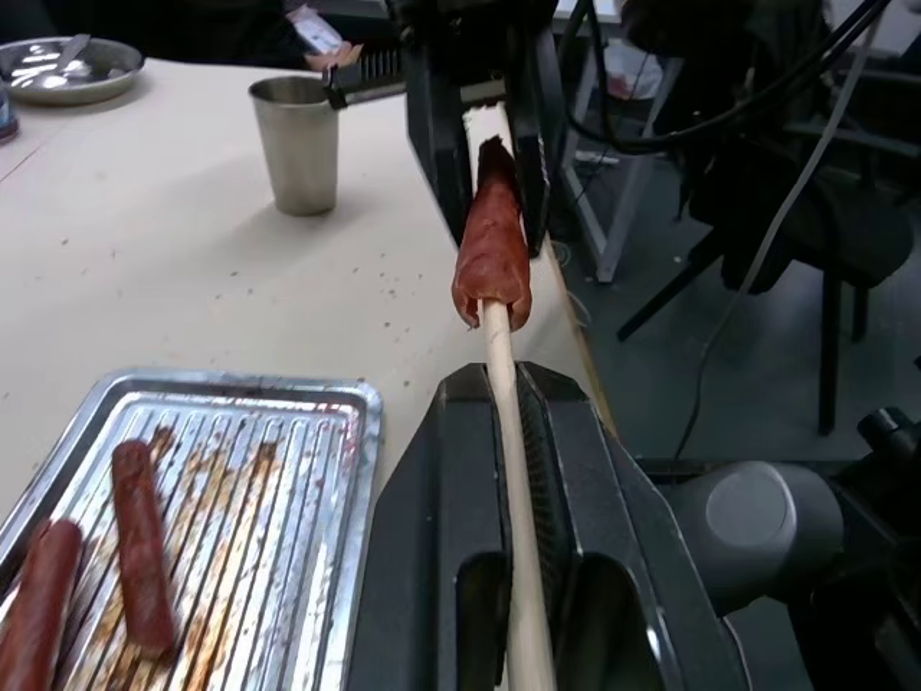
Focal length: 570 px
Prompt: Does a 3 centimeters opening suffice to grasp the cup at [298, 123] across its width? (Y/N)
Response: N.

Prompt: What does the cup at [298, 123] measure lengthwise?
Response: Approximately 10.3 centimeters.

Prompt: Which is at a greater distance from the camera, the wooden skewer at [528, 658] or the cup at [298, 123]?
Response: The cup.

Prompt: How far away from the viewer does the tray at [266, 459] sit?
Response: Approximately 25.1 centimeters.

